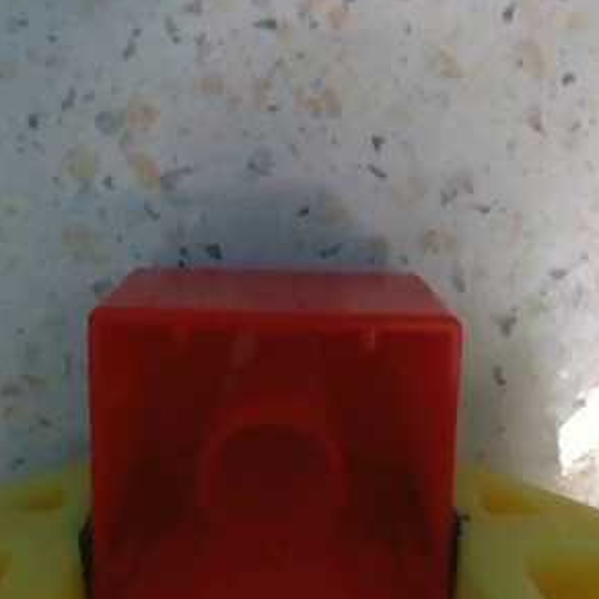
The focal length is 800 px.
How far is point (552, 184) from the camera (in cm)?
8.9
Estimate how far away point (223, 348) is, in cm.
7.0
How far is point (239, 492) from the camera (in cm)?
7.0
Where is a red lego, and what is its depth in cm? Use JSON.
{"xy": [274, 406], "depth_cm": 6.7}
